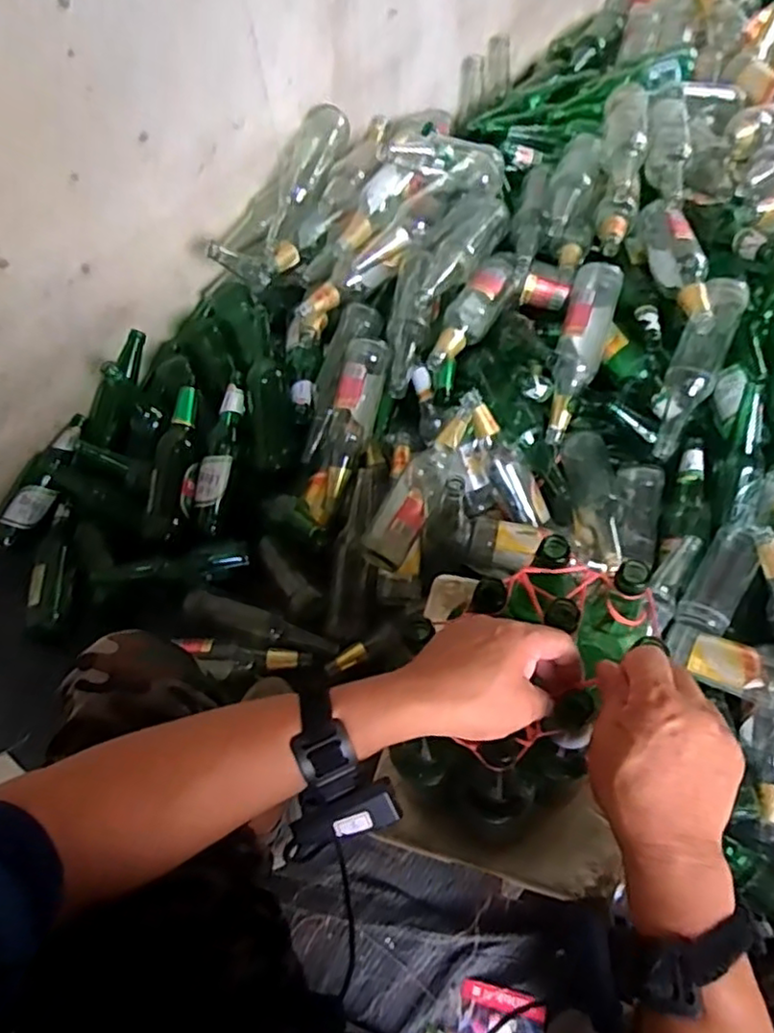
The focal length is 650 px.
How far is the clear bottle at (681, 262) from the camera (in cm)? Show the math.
Opposite edges: (650, 204), (706, 321)
Real size ~ 19.5 cm
Apparent size = sqrt((706 - 650)**2 + (321 - 204)**2) = 130 px
Depth = focal length * real size / apparent size = 650 * 19.5 / 130 = 97.5 cm
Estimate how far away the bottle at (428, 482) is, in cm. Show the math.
Opposite edges: (472, 392), (377, 566)
Real size ~ 28.7 cm
Apparent size = sqrt((472 - 377)**2 + (566 - 392)**2) = 198 px
Depth = focal length * real size / apparent size = 650 * 28.7 / 198 = 94.2 cm
